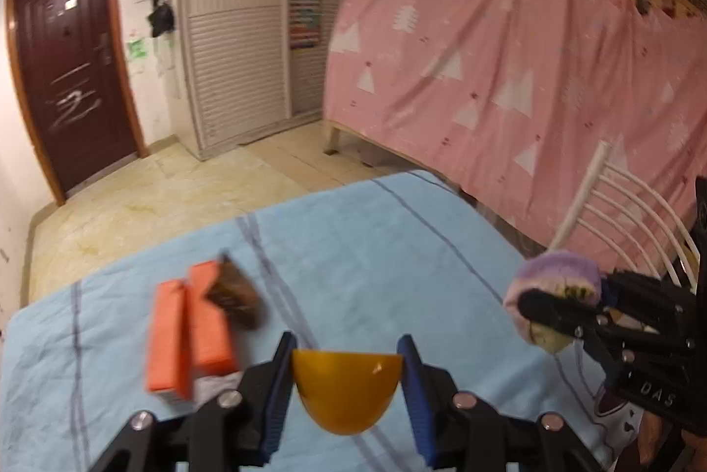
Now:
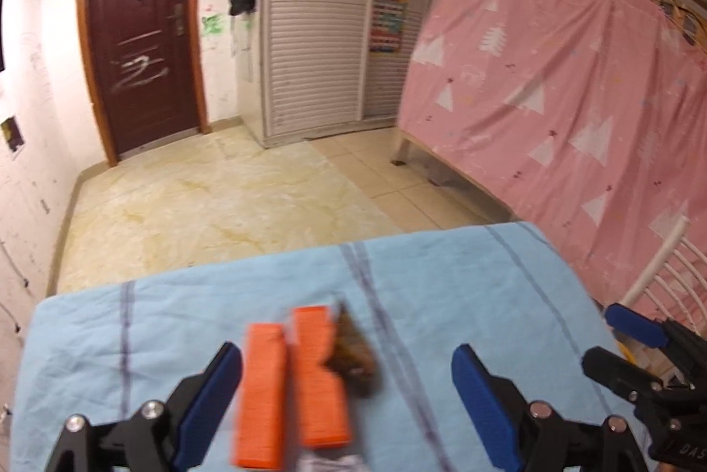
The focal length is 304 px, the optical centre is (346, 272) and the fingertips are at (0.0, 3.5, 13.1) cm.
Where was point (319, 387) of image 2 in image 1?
[207, 320]
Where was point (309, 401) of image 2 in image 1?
[200, 332]
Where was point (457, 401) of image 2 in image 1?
[338, 325]
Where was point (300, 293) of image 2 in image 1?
[202, 258]
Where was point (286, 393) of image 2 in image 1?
[185, 331]
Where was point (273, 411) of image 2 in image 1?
[174, 344]
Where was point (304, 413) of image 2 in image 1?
[196, 342]
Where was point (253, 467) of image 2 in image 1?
[160, 389]
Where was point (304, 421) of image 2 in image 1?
[196, 348]
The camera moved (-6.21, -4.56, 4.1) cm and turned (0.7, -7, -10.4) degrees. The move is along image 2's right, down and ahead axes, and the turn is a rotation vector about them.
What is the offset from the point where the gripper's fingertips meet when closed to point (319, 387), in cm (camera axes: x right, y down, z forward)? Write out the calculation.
Match in image 1: (207, 320)
Lens distortion: small
Without the rotation = (207, 320) rotated by (-0.7, 7, 10.4) degrees = (243, 300)
Parallax in y = 300 - 387 = -87 px
Pixels from centre = 300 - 272 = 28 px
Depth = (focal length * move down - pixels from centre * move ahead) / parallax = (304 * (-4.56) - 28 * 4.1) / (-87) = (-1386.24 - 114.8) / (-87) = -1501.04 / (-87) = 17.3 cm
Right of the camera ≈ -1.6 cm
Down from the camera ≈ 6.9 cm
Offset = (right, down, depth) - fingertips = (-1.6, 6.9, 17.3) - (0.0, 3.5, 13.1) = (-1.6, 3.4, 4.2) cm
Between the fingers? no
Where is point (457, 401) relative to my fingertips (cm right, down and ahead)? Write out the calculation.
Match in image 1: (338, 325)
Lens distortion: too large to triangulate
Estimated depth ≈ 18.5 cm
Right of the camera ≈ 7.7 cm
Down from the camera ≈ 8.9 cm
Offset = (right, down, depth) - fingertips = (7.7, 8.9, 18.5) - (0.0, 3.5, 13.1) = (7.7, 5.4, 5.4) cm
Between the fingers? no
